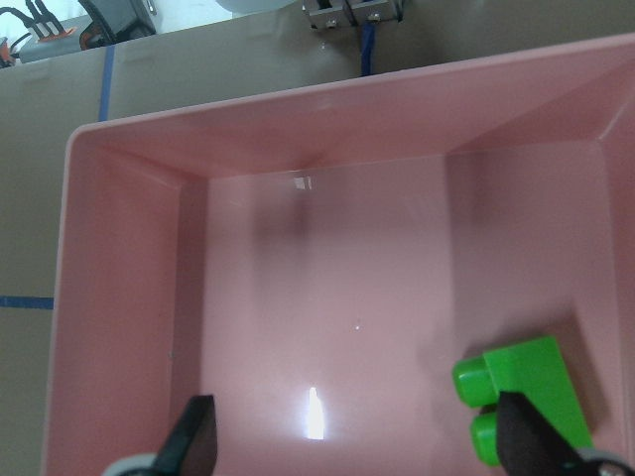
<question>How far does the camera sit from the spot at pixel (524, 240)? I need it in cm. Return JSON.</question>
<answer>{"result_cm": 28.5}</answer>
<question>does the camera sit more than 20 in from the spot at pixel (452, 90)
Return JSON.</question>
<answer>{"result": false}</answer>
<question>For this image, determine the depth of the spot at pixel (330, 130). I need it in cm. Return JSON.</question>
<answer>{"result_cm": 27.7}</answer>
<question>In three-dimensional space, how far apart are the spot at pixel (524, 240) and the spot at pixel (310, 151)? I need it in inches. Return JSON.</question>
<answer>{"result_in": 5.8}</answer>
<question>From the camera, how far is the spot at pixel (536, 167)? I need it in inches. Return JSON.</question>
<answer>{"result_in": 11.4}</answer>
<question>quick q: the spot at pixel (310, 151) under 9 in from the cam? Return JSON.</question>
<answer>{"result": false}</answer>
